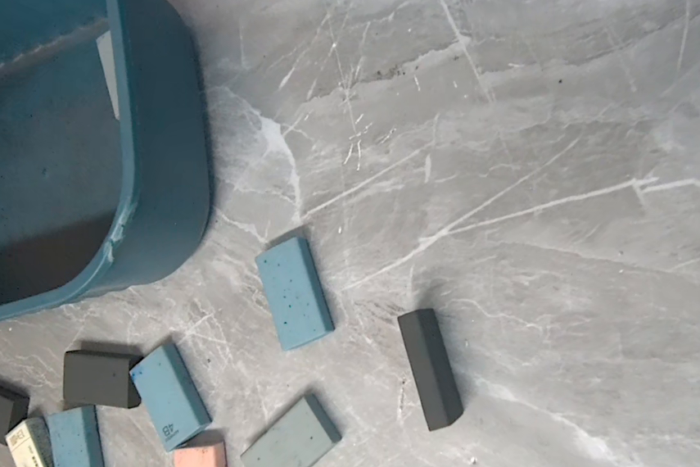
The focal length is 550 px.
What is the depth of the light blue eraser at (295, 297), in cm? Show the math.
True size ≈ 4.5 cm
Opposite edges: (278, 244), (309, 342)
Apparent size = √((309 - 278)² + (342 - 244)²) = 103 px
Distance from the camera = focal length × true size / apparent size = 550 × 4.5 / 103 = 24.0 cm
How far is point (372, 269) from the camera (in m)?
0.254
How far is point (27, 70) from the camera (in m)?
0.320
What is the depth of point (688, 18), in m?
0.216
